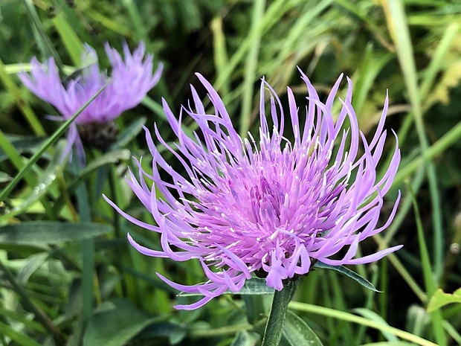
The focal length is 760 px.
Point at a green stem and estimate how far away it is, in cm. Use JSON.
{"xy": [86, 253], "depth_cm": 18.3}
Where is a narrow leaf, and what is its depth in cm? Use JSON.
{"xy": [245, 290], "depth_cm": 13.2}
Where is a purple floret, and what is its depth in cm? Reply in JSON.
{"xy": [265, 192], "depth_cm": 13.9}
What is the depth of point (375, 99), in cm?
26.4
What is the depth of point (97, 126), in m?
0.201
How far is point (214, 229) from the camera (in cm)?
13.7
